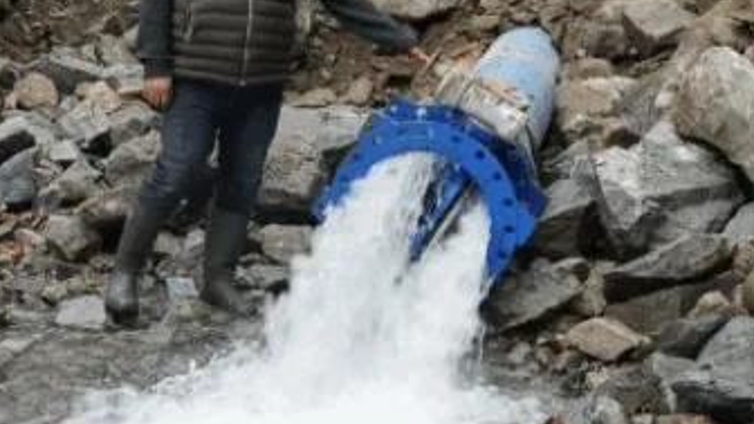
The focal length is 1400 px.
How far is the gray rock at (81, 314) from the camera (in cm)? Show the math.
Opposite edges: (53, 318), (108, 318)
Real size ≈ 26.3 cm
Size in pixels = 108 − 53 = 55 px
Distance = focal length × real size / size in pixels = 1400 × 26.3 / 55 = 669.5 cm
